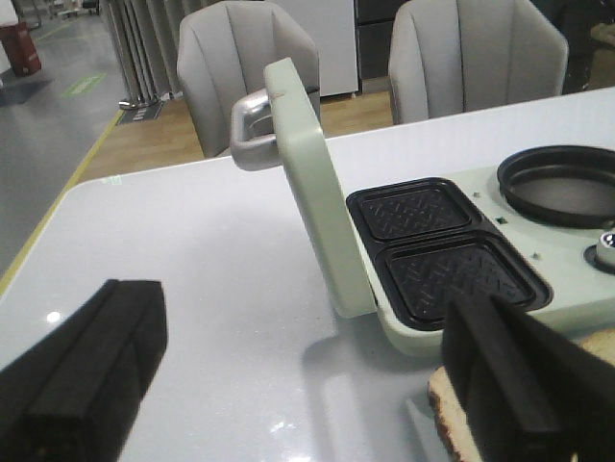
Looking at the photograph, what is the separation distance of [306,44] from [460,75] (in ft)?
1.729

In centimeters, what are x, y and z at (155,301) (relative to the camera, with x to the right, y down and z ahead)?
(-3.2, 1.9, 9.9)

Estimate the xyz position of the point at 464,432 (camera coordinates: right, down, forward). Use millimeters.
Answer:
(113, 161, 344)

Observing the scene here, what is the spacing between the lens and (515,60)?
1287mm

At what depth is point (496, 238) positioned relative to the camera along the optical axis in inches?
18.65

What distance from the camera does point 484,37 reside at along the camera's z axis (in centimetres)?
130.2

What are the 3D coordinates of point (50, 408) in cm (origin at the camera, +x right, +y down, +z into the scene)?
(-3.7, 2.8, 6.8)

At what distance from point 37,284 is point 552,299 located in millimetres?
603

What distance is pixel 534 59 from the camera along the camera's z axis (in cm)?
125.5

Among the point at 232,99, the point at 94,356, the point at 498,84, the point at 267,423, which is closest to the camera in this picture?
the point at 94,356

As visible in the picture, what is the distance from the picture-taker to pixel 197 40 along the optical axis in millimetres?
1542

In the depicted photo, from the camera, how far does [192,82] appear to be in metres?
1.503

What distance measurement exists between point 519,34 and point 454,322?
137.2 centimetres

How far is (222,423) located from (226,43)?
4.672 ft

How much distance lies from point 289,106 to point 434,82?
1076 millimetres

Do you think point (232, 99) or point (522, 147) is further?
point (232, 99)

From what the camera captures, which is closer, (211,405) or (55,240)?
(211,405)

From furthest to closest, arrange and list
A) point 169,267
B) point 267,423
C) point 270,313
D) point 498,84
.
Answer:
point 498,84 > point 169,267 > point 270,313 > point 267,423

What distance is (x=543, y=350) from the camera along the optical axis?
0.080 meters

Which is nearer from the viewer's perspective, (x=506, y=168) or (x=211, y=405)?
(x=211, y=405)

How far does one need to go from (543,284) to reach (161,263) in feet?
1.481

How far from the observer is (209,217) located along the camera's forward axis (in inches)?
28.08

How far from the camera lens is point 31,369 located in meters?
0.076
